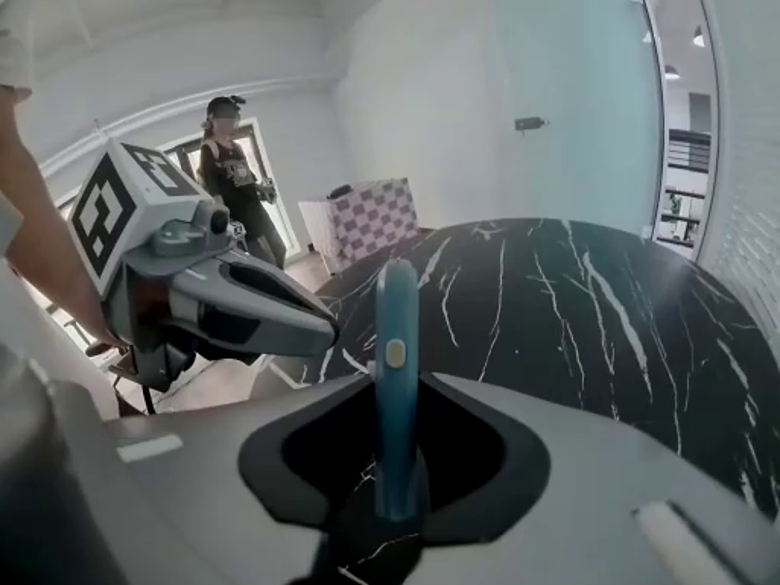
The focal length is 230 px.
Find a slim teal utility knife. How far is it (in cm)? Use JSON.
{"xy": [397, 321], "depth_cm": 9.0}
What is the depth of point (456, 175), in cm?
189.9
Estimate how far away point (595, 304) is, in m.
0.278
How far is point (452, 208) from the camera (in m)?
2.102
